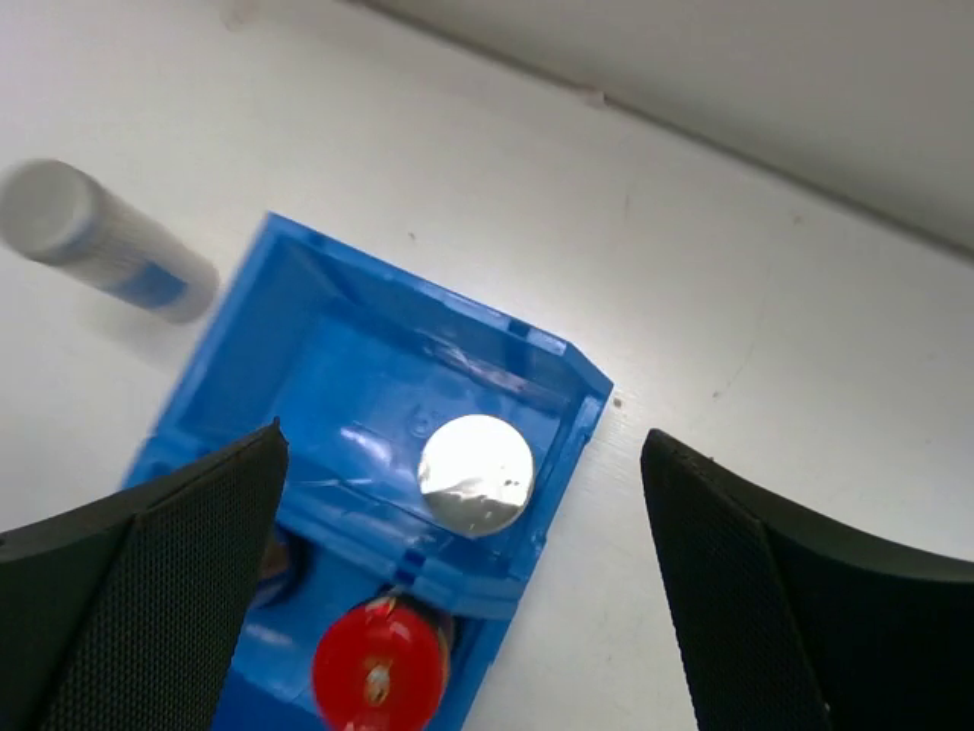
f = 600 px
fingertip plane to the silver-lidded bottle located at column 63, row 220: 19 centimetres
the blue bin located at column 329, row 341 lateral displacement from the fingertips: 12 centimetres left
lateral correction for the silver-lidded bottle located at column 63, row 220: left
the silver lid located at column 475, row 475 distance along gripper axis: 6 centimetres
